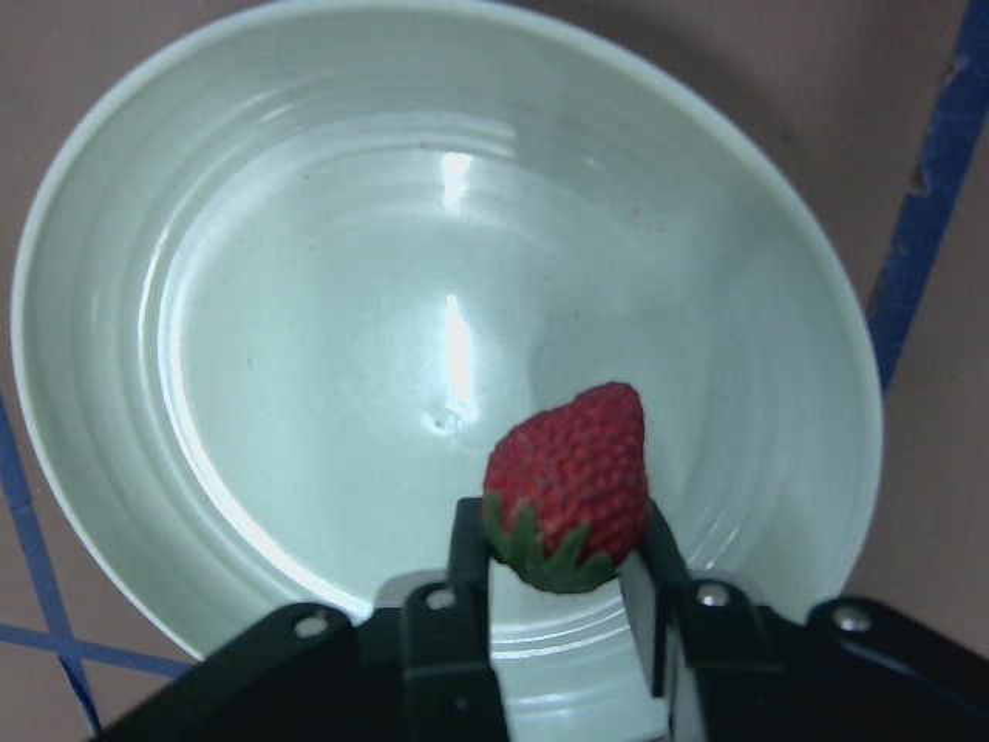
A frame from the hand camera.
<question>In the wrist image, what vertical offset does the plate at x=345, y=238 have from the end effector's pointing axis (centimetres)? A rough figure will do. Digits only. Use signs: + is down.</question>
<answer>-7</answer>
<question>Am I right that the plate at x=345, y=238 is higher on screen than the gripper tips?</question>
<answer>yes</answer>
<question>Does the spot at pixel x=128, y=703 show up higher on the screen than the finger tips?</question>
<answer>no</answer>
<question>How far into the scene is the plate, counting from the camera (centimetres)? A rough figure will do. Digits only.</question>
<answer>17</answer>
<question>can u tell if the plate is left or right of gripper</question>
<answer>left</answer>
